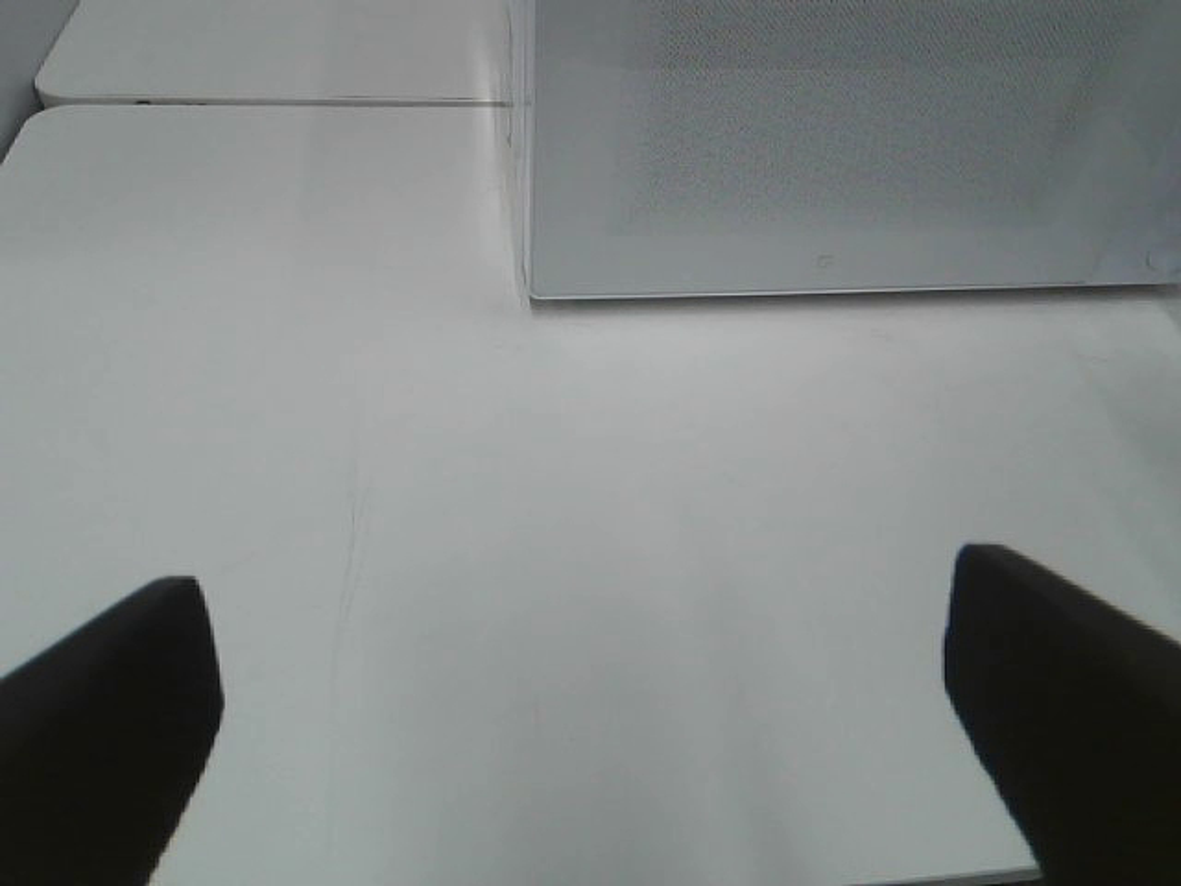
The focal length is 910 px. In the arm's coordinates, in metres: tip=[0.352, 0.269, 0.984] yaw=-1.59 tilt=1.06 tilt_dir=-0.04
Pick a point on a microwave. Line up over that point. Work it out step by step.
Microwave: at (831, 150)
Going straight down, the gripper lands: below the image
Gap right in the image ≈ 0.142 m
Gap up in the image ≈ 0.363 m
Image right, in the arm's axes = (cos(yaw), sin(yaw)) = (cos(-1.59), sin(-1.59)) = (-0.019, -1.000)
Image up, in the arm's axes = (-sin(yaw), cos(yaw)) = (1.000, -0.019)
Move = gap right × image right + gap up × image up = 0.142 × (-0.019, -1.000) + 0.363 × (1.000, -0.019) = (0.360, -0.149) m
Goal = tip + move = (0.352, 0.269) + (0.360, -0.149) = (0.712, 0.120) m
Distance to move = √(0.360² + (-0.149)²) = 0.390 m
Lined up before the move (within 0.02 m)? 0.390 ≥ 0.02, so no
